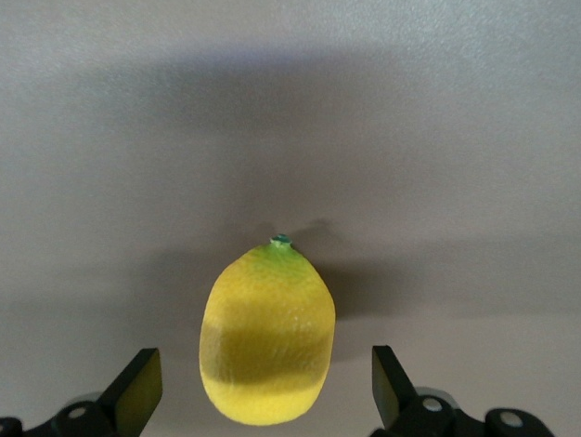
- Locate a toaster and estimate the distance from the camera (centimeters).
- no toaster in this image
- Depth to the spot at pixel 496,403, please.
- approximately 20.5 centimetres
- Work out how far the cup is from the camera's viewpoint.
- cup not visible
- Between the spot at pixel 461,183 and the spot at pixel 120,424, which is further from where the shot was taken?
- the spot at pixel 461,183
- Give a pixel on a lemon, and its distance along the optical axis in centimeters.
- 267,342, 13.9 centimetres
